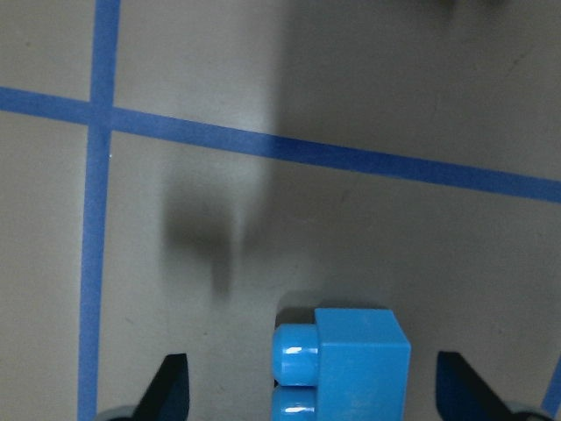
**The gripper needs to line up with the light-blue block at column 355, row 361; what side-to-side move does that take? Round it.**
Roughly 2 cm to the right.

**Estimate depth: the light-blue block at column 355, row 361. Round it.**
17 cm or so.

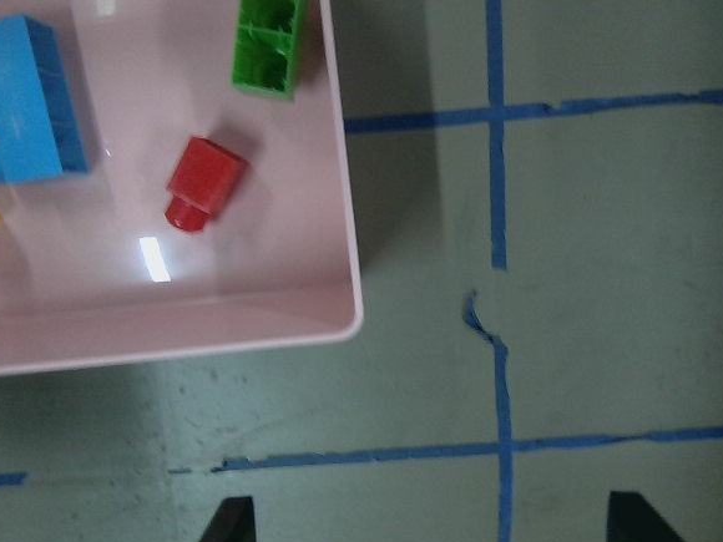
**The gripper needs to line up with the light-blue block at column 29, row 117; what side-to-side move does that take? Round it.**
Roughly 23 cm to the left.

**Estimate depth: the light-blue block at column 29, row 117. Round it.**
35 cm or so.

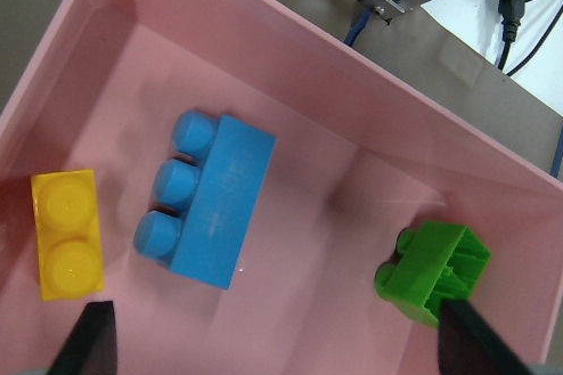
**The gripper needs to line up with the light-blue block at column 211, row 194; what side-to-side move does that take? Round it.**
Roughly 3 cm to the left.

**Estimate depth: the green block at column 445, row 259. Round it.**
34 cm or so.

